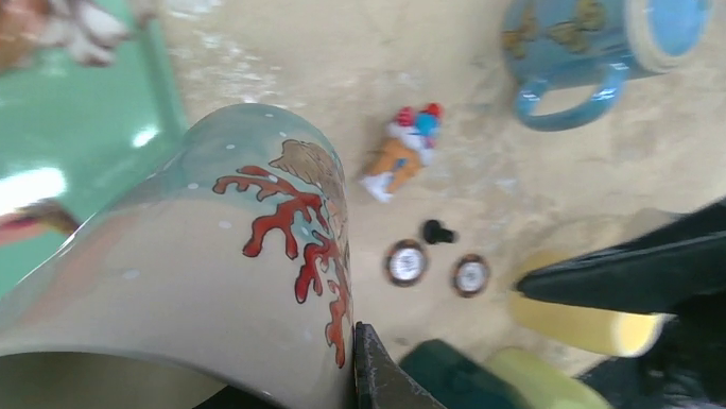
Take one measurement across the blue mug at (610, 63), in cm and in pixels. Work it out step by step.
Physical size ≈ 12.1 cm
Endpoints: (507, 63), (681, 63)
Size in pixels = 681 - 507 = 174 px
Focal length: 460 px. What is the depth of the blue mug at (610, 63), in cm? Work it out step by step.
Distance = focal length · physical size / size in pixels = 460 · 12.1 / 174 = 32.0 cm
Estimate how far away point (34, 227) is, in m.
0.253
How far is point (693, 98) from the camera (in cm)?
50.1
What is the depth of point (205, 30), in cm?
27.5
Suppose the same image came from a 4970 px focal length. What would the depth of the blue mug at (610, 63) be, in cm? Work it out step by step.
Distance = focal length · physical size / size in pixels = 4970 · 12.1 / 174 = 345.6 cm
